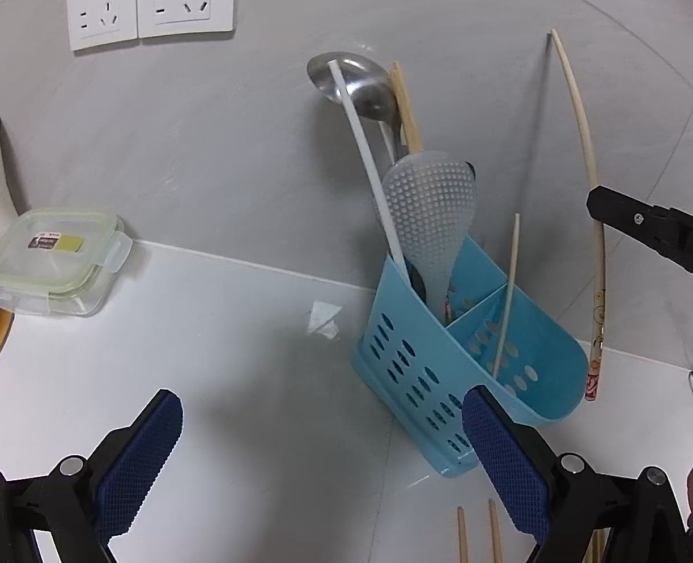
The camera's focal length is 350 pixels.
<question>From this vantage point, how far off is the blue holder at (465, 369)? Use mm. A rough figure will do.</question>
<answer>~193 mm</answer>
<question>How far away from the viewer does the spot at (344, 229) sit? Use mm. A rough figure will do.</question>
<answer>~330 mm</answer>
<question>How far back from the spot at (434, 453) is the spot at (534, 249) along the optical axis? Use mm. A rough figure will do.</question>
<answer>~56 mm</answer>
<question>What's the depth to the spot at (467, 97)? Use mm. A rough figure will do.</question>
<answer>~223 mm</answer>
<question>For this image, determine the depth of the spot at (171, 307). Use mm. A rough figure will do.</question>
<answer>~323 mm</answer>
